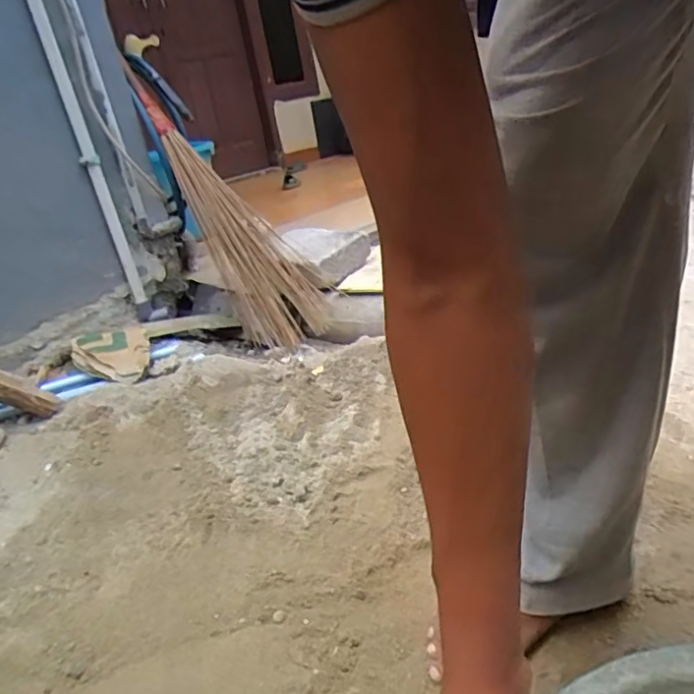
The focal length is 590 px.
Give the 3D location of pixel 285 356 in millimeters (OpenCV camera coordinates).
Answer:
(-137, 21, 1303)

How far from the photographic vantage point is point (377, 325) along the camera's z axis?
1303mm

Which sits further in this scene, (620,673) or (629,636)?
(629,636)

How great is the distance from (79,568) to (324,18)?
0.75 metres

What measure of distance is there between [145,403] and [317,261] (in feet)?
1.70

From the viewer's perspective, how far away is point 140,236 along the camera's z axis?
1348mm

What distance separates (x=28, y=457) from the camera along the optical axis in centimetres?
96.9

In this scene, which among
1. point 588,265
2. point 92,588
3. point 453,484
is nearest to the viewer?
point 453,484

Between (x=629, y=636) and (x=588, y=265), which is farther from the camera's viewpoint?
(x=629, y=636)

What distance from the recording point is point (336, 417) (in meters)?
1.06

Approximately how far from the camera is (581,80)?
0.39m

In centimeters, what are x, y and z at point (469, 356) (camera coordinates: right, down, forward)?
(7.0, 0.5, 33.5)

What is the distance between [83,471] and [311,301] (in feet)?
2.03

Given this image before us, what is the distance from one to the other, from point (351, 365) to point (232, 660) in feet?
2.10

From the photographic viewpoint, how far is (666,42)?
0.40m

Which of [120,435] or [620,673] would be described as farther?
[120,435]

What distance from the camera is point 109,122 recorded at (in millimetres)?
1260

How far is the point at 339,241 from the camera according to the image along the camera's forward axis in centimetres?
142.0

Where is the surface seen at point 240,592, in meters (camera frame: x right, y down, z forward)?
(-0.129, 0.297, 0.710)

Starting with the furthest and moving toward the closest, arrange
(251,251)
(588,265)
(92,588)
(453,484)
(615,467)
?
(251,251)
(92,588)
(615,467)
(588,265)
(453,484)

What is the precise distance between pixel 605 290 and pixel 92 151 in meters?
1.15

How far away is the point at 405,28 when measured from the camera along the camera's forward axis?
24.9 centimetres

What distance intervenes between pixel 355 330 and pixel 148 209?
55.2 cm
